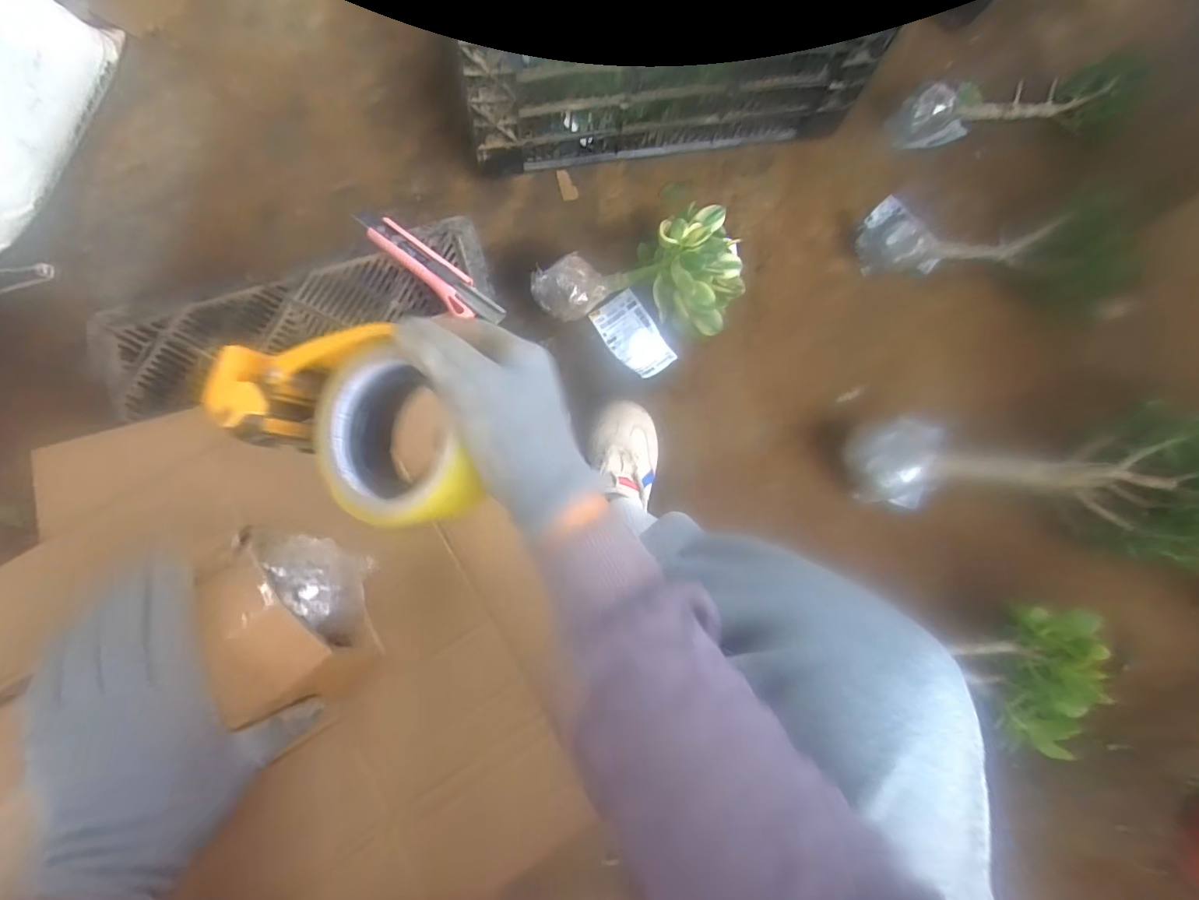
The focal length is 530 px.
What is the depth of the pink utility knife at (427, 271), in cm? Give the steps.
Edge pixels: (371, 213), (494, 323)
True size across the line of sight: about 16.3 cm
Size in the image = sqrt((494 - 371)^2 + (323 - 213)^2) = 165 px
Distance = focal length * true size / size in the image = 530 * 16.3 / 165 = 52.4 cm
